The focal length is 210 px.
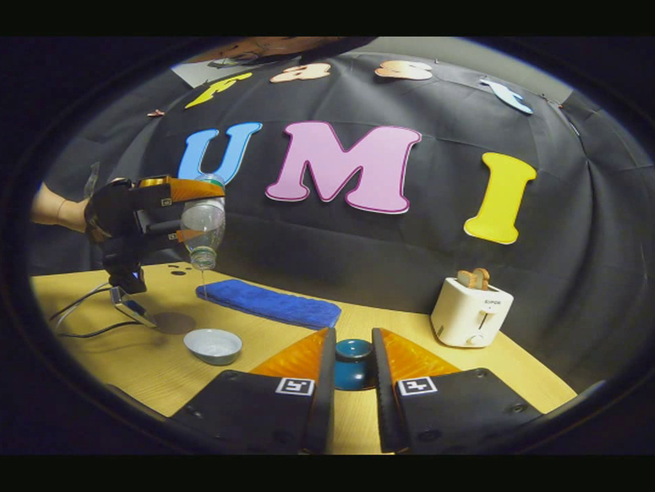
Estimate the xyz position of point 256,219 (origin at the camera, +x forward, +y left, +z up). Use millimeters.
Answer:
(575, 208, 89)

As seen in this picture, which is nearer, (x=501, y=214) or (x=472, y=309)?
(x=472, y=309)

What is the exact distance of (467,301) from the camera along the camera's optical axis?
0.318 m

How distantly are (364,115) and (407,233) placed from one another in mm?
407

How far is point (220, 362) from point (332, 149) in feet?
1.871

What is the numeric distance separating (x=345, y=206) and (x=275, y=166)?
248 millimetres

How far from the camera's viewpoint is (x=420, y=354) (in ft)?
0.293

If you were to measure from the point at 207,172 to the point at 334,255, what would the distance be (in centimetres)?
58.8

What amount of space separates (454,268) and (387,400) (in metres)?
0.530

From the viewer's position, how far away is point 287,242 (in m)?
0.565

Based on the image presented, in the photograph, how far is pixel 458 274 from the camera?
448 mm

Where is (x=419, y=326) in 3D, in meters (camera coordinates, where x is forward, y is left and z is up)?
(0.444, -0.228, -0.227)

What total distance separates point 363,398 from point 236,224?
60.0 centimetres

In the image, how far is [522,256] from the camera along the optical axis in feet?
1.328

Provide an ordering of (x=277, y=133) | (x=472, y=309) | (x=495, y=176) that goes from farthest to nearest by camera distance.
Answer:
(x=277, y=133), (x=495, y=176), (x=472, y=309)

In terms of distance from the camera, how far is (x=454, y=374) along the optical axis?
5.5 cm

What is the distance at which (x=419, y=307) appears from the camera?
51.8 centimetres

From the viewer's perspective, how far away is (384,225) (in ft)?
1.646

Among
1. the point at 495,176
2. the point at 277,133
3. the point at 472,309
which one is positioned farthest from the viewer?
the point at 277,133

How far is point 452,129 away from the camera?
1.336ft

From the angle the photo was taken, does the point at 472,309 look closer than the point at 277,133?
Yes

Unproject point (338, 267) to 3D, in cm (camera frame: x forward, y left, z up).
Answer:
(54.7, -2.8, -6.4)
